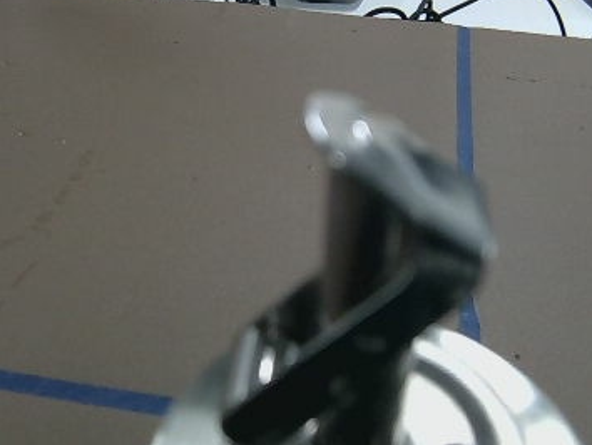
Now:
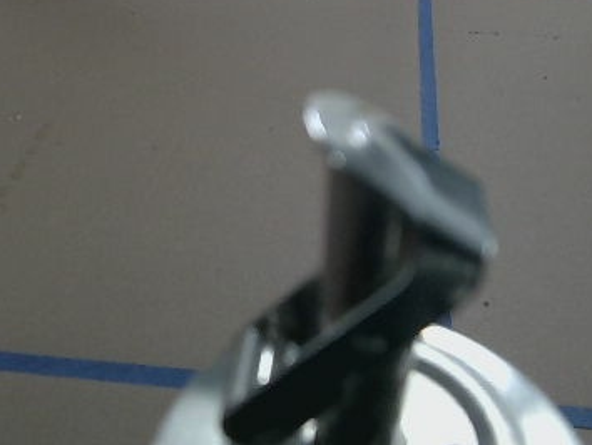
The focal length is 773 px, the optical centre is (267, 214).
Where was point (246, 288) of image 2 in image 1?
hidden
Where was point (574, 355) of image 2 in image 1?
out of view
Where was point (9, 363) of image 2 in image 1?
[48, 389]
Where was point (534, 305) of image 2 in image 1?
[564, 360]
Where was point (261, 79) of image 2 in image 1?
[300, 115]
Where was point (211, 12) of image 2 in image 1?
[253, 45]
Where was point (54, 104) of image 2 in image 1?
[98, 130]
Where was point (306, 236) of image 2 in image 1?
hidden
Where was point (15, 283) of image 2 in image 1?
[57, 309]
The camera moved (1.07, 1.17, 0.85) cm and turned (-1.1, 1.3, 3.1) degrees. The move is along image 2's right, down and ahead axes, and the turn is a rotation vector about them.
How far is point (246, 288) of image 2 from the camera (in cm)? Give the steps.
Match in image 1: hidden, so can't triangulate
Depth ≈ 35.9 cm
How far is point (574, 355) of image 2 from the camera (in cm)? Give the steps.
Match in image 1: out of view, so can't triangulate
Depth ≈ 32.9 cm
